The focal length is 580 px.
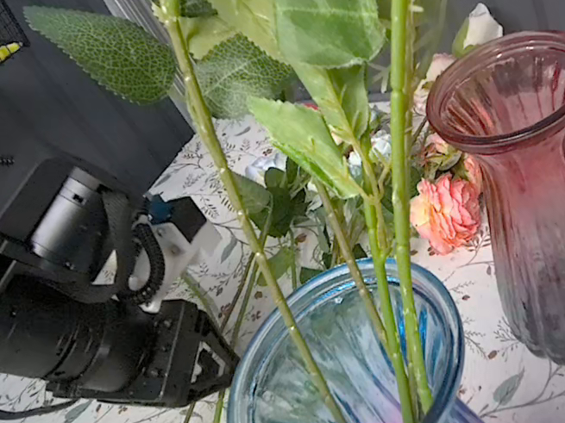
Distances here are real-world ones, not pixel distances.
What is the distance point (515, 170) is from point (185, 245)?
0.275 metres

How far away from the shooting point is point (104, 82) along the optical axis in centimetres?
23.1

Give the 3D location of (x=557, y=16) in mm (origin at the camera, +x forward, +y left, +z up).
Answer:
(608, -316, 212)

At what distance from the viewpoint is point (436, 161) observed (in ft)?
1.870

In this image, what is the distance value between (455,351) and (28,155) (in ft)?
2.532

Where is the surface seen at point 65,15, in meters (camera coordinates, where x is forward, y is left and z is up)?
(0.240, 0.078, 0.070)

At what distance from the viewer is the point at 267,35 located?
22.5 cm

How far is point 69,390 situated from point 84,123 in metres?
0.573

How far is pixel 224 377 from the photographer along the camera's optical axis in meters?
0.499

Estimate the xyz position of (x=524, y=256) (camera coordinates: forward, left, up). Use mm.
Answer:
(350, -155, -27)

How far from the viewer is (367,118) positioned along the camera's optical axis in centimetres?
22.2

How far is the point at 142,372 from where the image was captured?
1.427ft

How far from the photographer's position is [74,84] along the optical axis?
91.3 cm

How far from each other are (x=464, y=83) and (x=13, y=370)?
12.23 inches

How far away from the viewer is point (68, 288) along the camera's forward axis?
0.386m

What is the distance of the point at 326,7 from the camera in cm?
18.6
